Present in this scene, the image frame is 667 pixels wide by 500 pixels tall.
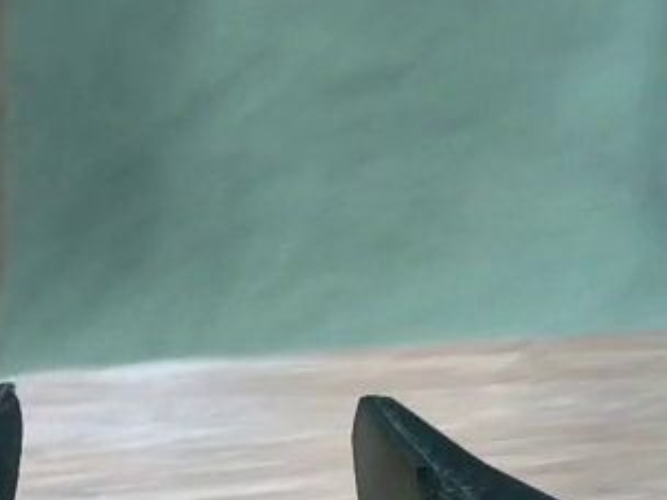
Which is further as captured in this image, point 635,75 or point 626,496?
point 626,496

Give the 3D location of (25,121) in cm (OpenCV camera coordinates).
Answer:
(-6.8, -2.9, 18.5)

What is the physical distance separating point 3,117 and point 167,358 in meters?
0.074

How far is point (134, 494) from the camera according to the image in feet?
0.781

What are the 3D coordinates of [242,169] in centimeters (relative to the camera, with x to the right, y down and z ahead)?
(-2.3, -2.0, 21.4)

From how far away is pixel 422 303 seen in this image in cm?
24.8

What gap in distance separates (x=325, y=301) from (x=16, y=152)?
91mm

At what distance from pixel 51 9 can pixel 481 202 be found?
0.125 metres

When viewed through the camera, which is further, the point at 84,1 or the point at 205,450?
the point at 205,450

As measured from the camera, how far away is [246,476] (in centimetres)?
25.8

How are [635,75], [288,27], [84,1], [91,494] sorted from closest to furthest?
[84,1], [288,27], [91,494], [635,75]

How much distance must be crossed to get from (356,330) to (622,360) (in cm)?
13.7

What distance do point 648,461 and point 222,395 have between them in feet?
0.674

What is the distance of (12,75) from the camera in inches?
7.13

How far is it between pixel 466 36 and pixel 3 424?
0.155 metres

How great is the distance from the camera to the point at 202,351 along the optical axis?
0.222 m

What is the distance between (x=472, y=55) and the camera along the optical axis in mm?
231

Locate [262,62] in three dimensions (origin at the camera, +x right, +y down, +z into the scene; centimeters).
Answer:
(-1.7, -4.5, 20.7)

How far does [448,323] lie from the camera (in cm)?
25.6

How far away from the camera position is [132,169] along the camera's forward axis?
0.658 ft

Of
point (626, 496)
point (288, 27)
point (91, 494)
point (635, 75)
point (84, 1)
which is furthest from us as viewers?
point (626, 496)

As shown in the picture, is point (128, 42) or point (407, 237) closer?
point (128, 42)

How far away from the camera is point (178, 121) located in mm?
203
